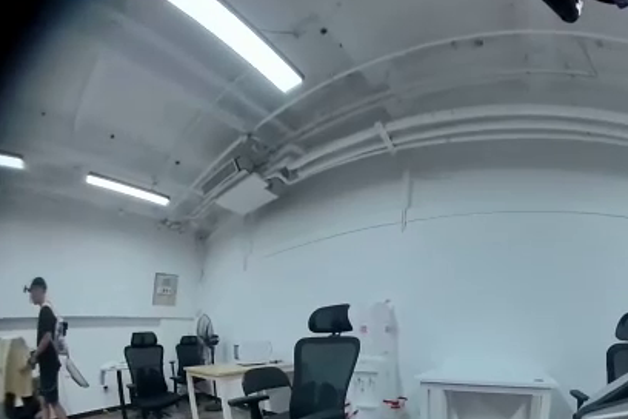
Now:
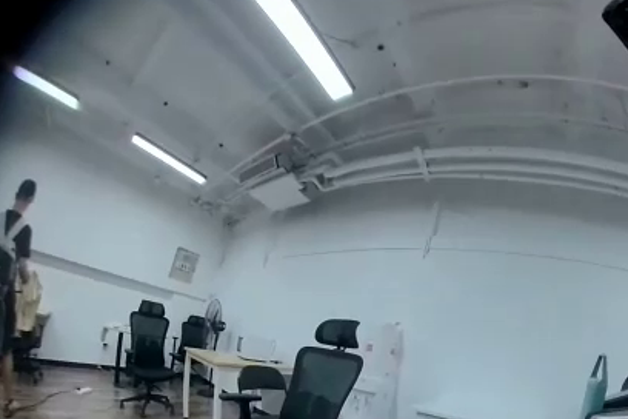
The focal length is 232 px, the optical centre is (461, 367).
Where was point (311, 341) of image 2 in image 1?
[306, 332]
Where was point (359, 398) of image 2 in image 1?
[362, 379]
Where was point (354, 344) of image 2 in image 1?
[348, 326]
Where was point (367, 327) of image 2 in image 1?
[357, 309]
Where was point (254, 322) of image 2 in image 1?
[246, 327]
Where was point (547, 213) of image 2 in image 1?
[520, 167]
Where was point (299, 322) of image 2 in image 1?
[290, 316]
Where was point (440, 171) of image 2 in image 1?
[406, 142]
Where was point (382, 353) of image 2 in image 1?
[377, 333]
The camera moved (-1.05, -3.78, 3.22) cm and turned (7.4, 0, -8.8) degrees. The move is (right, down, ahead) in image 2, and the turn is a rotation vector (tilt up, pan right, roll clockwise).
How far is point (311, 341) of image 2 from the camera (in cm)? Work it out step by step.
In image 1: (306, 332)
Lens distortion: too large to triangulate
Estimated depth ≈ 231.1 cm
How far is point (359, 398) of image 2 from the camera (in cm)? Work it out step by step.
In image 1: (362, 379)
Lens distortion: small
Without the rotation = (362, 379) rotated by (-7.4, 0, 8.8) degrees = (358, 394)
Shift in y = 394 - 398 = -4 px, too small to triangulate
Estimated depth ≈ 183.2 cm
